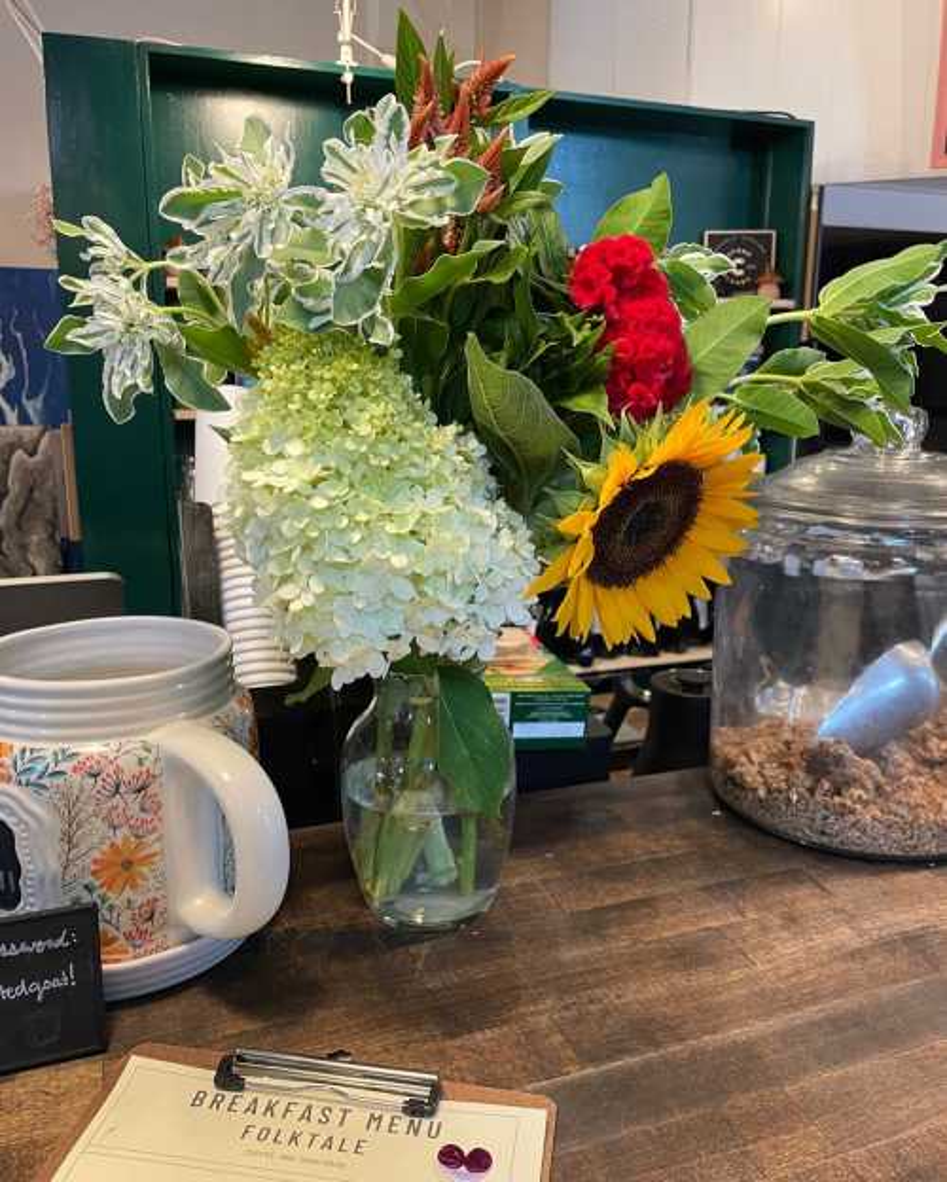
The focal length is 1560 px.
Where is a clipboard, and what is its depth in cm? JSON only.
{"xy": [214, 1061], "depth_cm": 78.2}
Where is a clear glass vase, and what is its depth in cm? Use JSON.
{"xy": [417, 815], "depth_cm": 88.6}
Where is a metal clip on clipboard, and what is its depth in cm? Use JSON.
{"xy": [330, 1080], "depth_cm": 76.2}
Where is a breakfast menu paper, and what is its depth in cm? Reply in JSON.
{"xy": [285, 1135], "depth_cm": 73.5}
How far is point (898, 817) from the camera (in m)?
0.999
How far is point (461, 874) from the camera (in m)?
0.904
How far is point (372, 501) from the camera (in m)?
0.749
